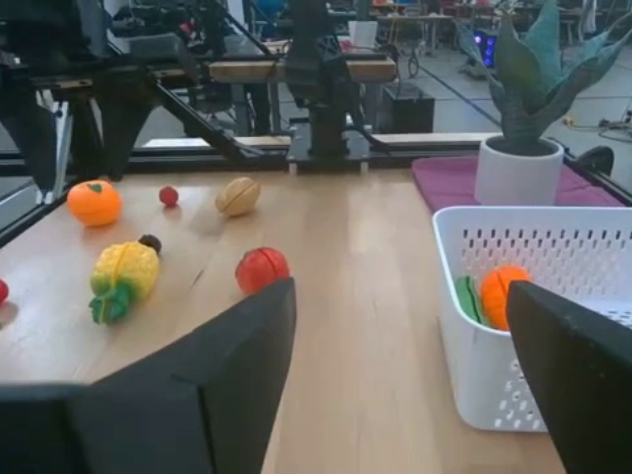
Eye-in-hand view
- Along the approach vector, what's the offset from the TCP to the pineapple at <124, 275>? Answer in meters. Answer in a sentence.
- Along the tool axis, the pineapple at <124, 275> sits beyond the tool tip by 0.220 m.
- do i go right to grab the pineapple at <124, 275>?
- No
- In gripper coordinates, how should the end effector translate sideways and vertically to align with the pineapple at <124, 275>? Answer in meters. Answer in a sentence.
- To line the gripper up with the pineapple at <124, 275> in its own frame, it should move 0.209 m left and 0.099 m down.
